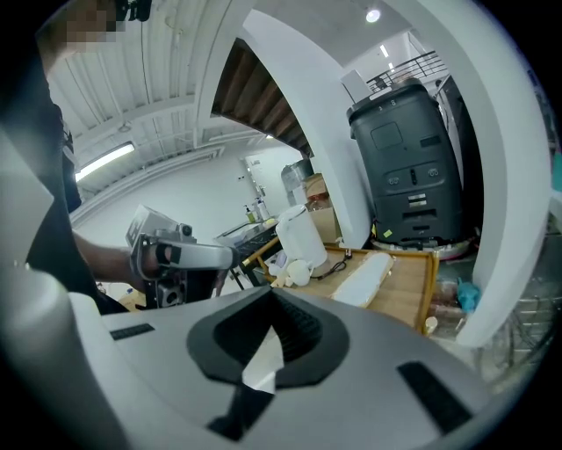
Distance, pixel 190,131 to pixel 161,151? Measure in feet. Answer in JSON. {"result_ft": 2.7}
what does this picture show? A wide-angle gripper camera view of a workshop-like room with a person on the left and assorted items on a wooden surface.
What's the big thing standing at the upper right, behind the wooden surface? It's a large dark grey or black hard case.
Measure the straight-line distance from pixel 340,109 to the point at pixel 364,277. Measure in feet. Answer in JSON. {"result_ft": 4.5}
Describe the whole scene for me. Fisheye view of a white-walled indoor workspace with exposed ceiling beams and strip lighting. A wooden tray-like surface holds a white container and a flat white piece, with a large dark upright case behind it. A person in dark clothing is at the left edge, next to some mechanical gear, and a grey gripper body fills the foreground.
